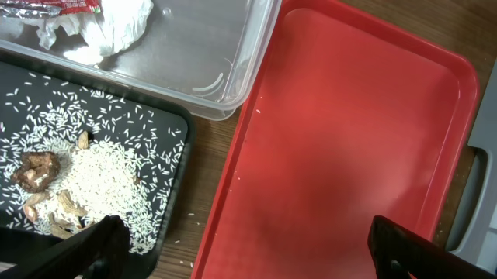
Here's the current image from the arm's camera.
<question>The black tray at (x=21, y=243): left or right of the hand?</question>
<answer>Confirmed: left.</answer>
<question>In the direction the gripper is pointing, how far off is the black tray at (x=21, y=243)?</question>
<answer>11.1 cm.</answer>
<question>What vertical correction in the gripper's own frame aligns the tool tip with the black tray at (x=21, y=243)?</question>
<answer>You'd move 13.5 cm down.</answer>
